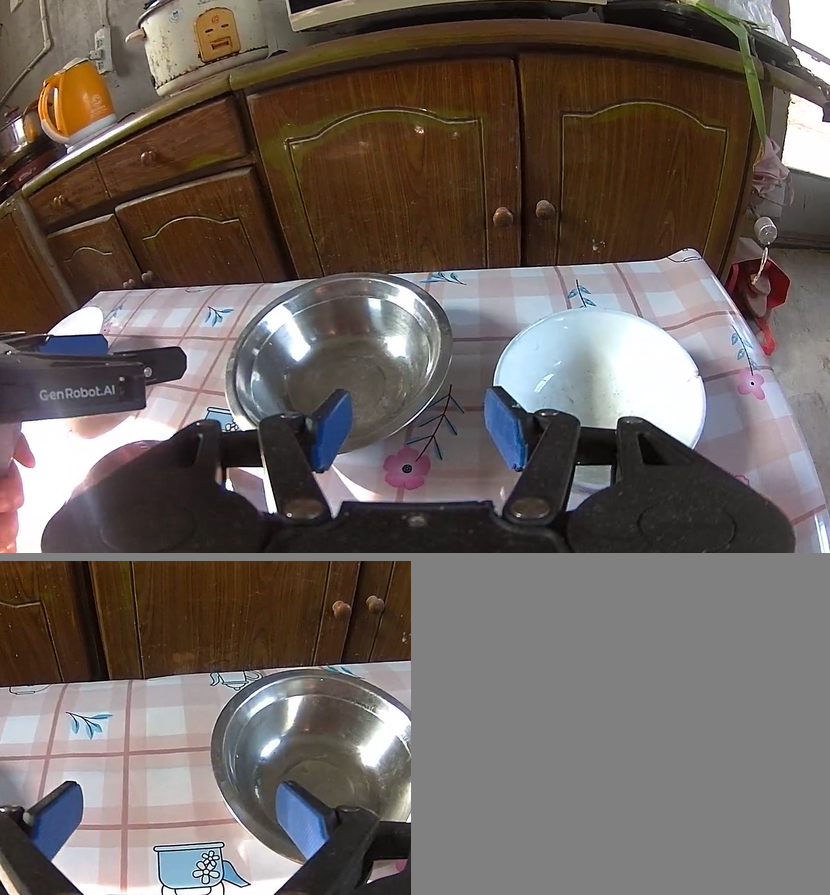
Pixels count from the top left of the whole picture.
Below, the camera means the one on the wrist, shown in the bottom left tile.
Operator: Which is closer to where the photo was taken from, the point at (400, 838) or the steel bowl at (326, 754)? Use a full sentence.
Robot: Weighing the point at (400, 838) against the steel bowl at (326, 754) for camera distance, the nearer is the point at (400, 838).
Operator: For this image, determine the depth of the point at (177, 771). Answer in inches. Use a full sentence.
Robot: The depth of the point at (177, 771) is 12.0 inches.
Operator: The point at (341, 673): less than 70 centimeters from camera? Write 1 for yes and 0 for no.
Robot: 1
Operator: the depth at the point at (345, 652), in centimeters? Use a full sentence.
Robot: The point at (345, 652) appears at a camera distance of 59.7 centimeters.
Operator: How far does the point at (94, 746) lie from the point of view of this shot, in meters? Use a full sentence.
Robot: The z-distance from the camera to the point at (94, 746) is 0.320 meters.
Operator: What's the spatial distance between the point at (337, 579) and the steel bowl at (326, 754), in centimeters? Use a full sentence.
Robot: The estimated distance from the steel bowl at (326, 754) to the point at (337, 579) is 31.8 centimeters.
